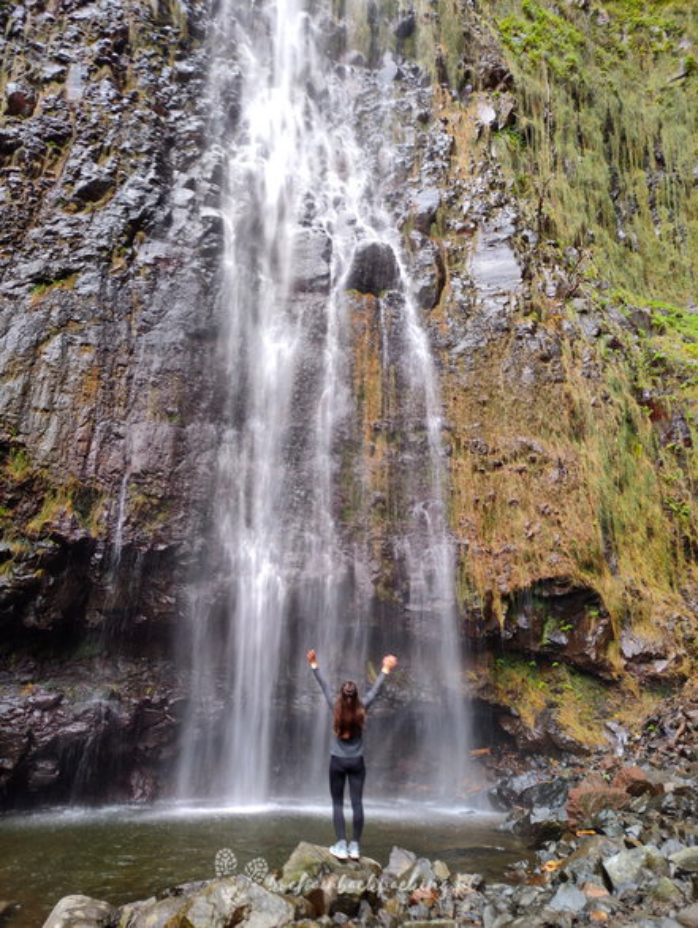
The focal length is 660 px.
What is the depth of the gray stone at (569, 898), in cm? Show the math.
Opposite edges: (547, 903), (586, 903)
Physical size ~ 28.5 cm
Size in pixels = 586 - 547 = 39 px
Depth = focal length * physical size / size in pixels = 660 * 28.5 / 39 = 482.3 cm
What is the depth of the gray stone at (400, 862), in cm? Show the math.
Opposite edges: (406, 849), (395, 876)
Physical size ~ 26.5 cm
Size in pixels = sqrt((406 - 395)**2 + (876 - 849)**2) = 29 px
Depth = focal length * physical size / size in pixels = 660 * 26.5 / 29 = 603.1 cm
